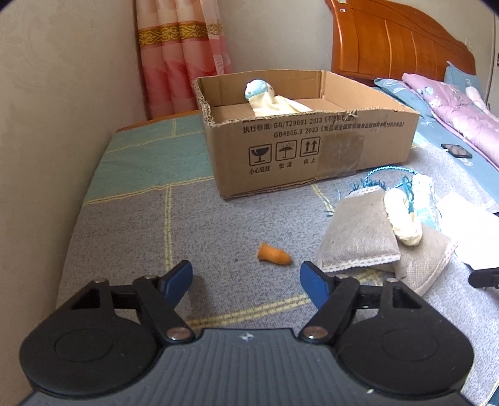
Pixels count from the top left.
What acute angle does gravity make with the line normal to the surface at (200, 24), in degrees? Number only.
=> 85
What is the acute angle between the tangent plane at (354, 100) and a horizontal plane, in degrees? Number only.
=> 90
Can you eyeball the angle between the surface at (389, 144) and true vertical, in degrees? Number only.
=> 0
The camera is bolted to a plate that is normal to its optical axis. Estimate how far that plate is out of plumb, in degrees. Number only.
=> 43
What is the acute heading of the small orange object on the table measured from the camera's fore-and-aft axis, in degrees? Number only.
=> 73
